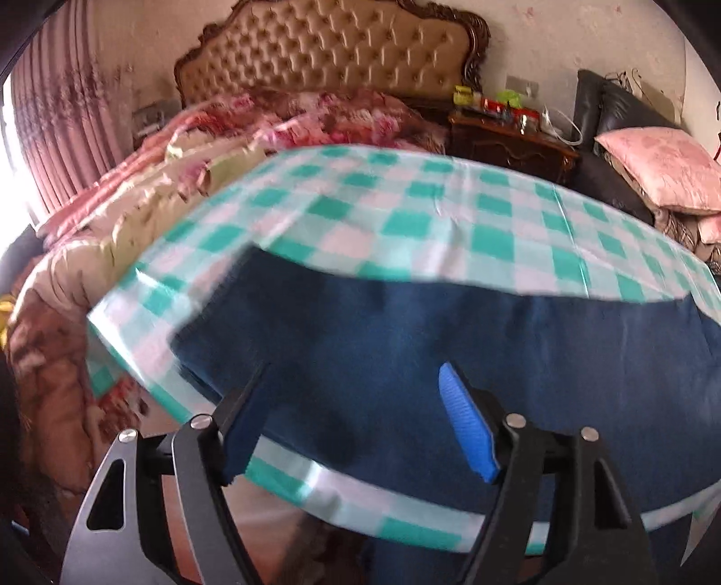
1. depth from camera for the point at [489, 433]
about 67 mm
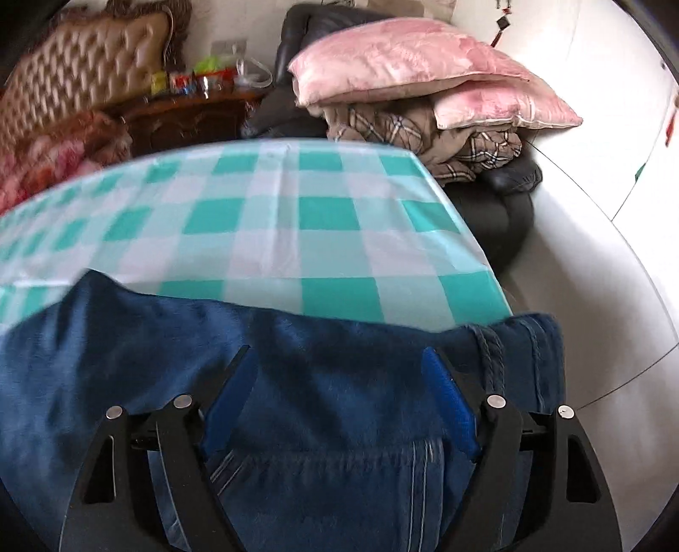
2. depth from camera for the point at [207, 291]
about 172 mm
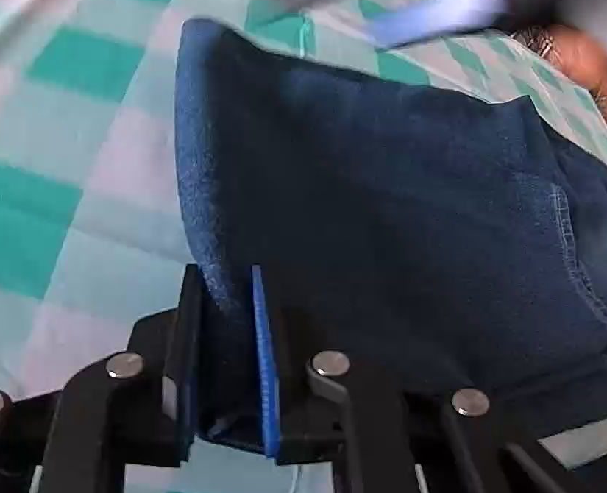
3. depth from camera for the point at [352, 321]
about 185 mm
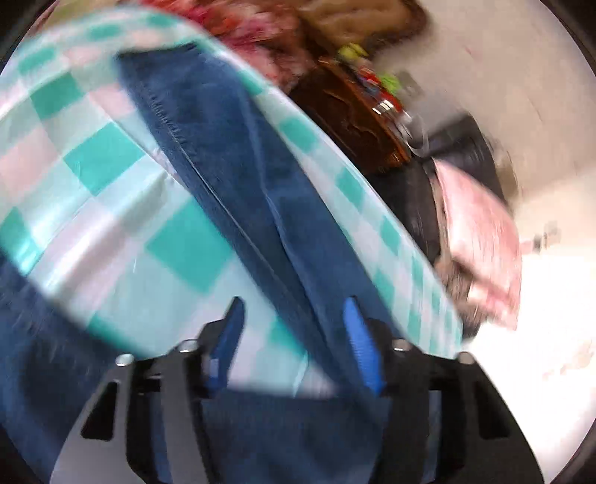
4. depth from camera for the point at [318, 65]
about 683 mm
